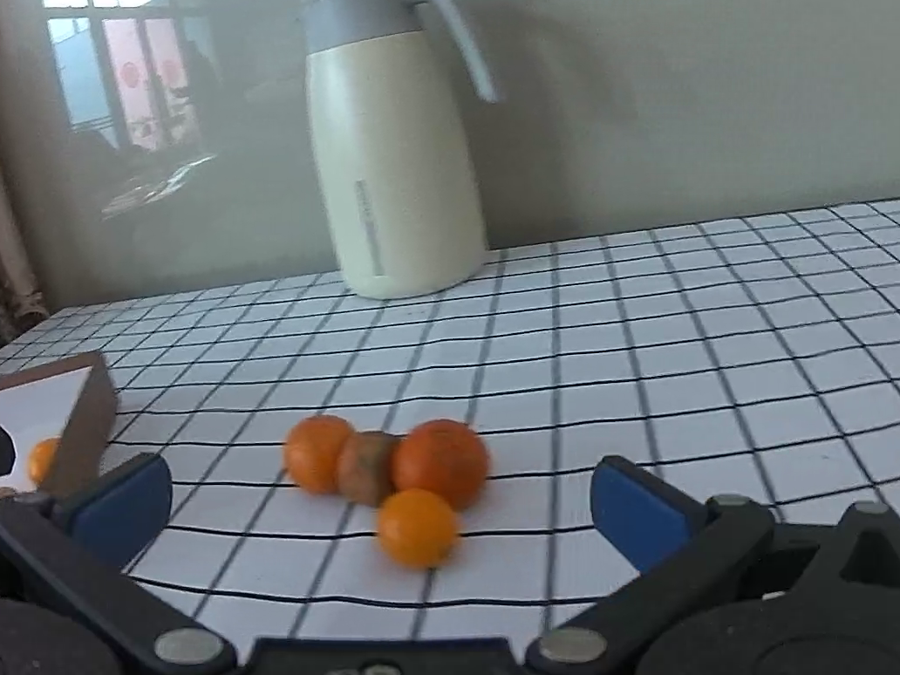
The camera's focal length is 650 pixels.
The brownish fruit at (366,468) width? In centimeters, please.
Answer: 2.5 centimeters
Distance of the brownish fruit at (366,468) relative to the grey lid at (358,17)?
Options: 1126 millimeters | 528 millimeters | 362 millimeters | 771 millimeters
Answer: 362 millimeters
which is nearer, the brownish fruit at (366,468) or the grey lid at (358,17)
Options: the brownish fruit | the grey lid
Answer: the brownish fruit
